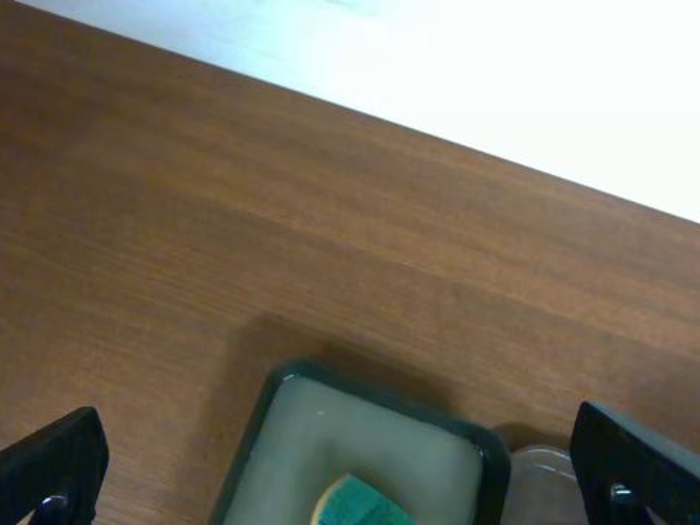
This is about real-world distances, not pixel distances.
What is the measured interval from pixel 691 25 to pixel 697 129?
104mm

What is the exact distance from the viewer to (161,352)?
1.257ft

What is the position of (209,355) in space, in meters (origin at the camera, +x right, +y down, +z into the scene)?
(-0.116, 0.076, 0.387)

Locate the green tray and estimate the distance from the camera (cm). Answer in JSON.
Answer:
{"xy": [298, 382], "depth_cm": 38.0}

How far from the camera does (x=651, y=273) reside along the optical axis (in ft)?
1.53

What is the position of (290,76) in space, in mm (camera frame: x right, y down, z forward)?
(-61, -193, 490)

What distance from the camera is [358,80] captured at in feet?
1.53

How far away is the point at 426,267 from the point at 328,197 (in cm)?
11.4

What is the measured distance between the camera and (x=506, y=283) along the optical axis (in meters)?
0.44

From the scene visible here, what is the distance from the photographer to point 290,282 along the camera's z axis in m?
0.42

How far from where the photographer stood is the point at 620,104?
401 millimetres

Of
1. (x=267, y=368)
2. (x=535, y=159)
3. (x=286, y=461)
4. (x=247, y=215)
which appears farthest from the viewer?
(x=535, y=159)

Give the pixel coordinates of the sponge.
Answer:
(363, 505)

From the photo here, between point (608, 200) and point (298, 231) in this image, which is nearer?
point (298, 231)

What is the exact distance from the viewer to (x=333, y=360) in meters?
0.40

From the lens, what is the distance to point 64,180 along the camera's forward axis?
1.416 feet

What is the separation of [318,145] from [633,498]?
43.6cm

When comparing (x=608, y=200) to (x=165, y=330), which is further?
(x=608, y=200)

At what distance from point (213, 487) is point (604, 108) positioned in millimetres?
445
